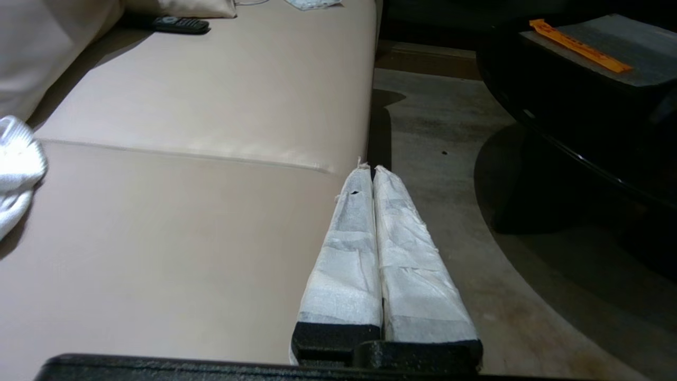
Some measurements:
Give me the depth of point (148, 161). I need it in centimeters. 46.9 centimeters
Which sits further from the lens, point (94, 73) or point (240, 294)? point (94, 73)
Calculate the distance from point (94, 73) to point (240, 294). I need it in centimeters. 54.4 centimeters
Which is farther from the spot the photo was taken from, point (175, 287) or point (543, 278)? point (543, 278)
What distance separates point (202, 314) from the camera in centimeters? 30.9 centimeters
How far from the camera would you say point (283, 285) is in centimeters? 33.8 centimeters
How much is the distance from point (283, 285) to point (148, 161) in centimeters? 27.8 centimeters
